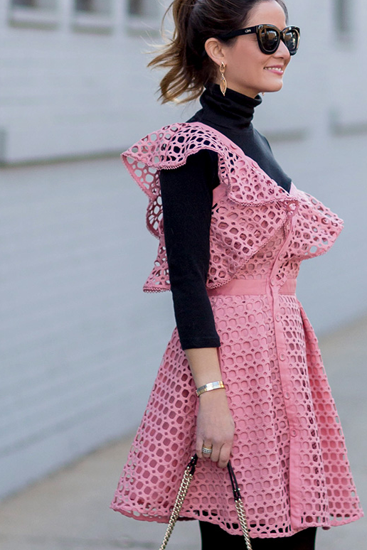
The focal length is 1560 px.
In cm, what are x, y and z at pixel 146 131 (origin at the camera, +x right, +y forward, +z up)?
(-20, 850, 78)

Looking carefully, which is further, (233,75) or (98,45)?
(98,45)

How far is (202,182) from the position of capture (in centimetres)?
340

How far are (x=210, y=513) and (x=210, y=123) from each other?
0.87 meters

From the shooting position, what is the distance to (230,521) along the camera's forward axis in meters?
3.43

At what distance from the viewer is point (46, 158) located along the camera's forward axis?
7.26 metres

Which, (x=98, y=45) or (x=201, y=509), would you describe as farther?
(x=98, y=45)

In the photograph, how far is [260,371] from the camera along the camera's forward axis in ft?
11.3

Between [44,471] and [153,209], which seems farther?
[44,471]

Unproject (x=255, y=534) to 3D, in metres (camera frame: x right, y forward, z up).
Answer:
(0.16, 3.41, -0.57)

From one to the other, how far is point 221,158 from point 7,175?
144 inches

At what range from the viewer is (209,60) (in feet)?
11.6

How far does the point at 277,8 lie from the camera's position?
350 cm

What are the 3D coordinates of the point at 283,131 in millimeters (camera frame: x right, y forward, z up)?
(703, 11002, 1008)

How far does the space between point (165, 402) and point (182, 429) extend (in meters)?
0.08

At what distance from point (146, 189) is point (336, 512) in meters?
0.87

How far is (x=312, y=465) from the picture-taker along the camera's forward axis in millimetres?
3508

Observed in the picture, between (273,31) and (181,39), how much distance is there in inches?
9.0

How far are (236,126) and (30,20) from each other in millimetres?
3852

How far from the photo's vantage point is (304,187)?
37.7 ft

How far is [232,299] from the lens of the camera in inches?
137
